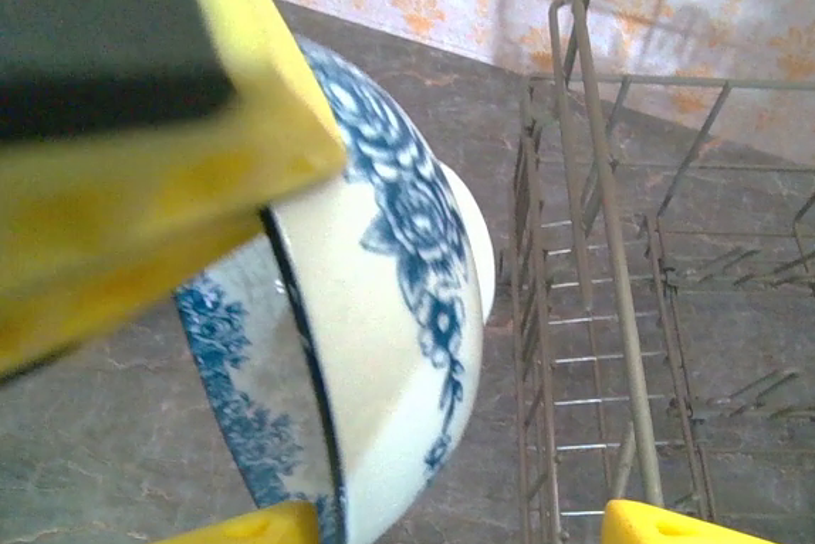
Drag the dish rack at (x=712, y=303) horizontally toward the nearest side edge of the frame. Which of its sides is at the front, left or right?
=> right
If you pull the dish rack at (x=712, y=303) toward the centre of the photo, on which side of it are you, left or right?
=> left
